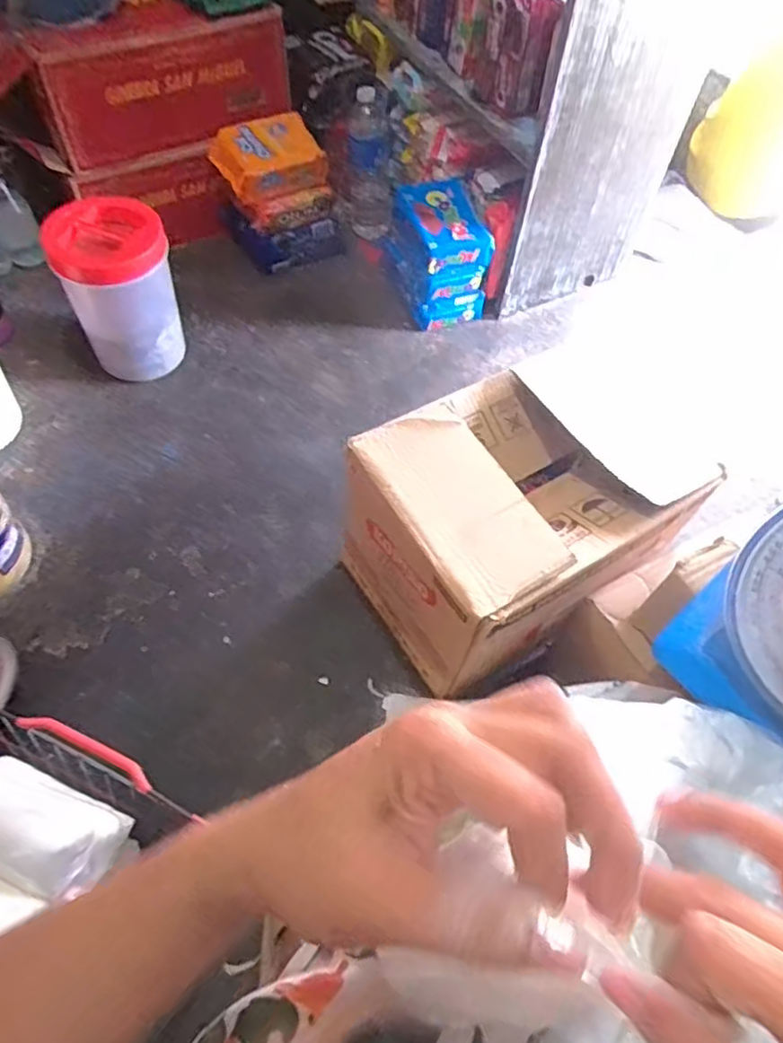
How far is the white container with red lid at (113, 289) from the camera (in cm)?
101.7
